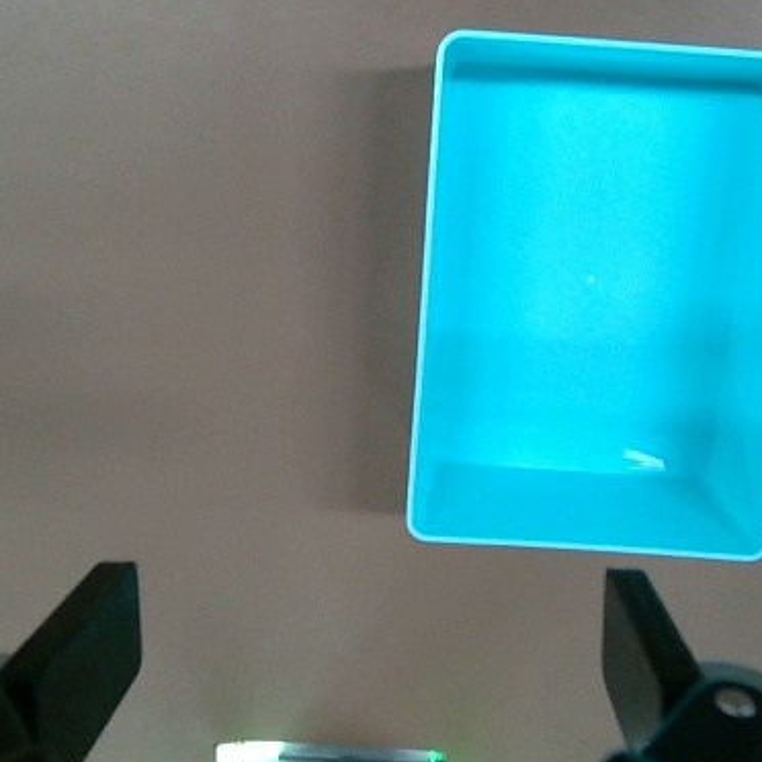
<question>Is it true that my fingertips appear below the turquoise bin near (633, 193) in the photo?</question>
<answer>yes</answer>
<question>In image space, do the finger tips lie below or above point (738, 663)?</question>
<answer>above</answer>
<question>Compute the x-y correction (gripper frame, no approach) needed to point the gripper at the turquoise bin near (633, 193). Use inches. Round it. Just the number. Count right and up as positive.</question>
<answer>+6, +3</answer>
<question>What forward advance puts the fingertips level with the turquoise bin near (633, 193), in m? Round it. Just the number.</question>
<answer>0.41</answer>
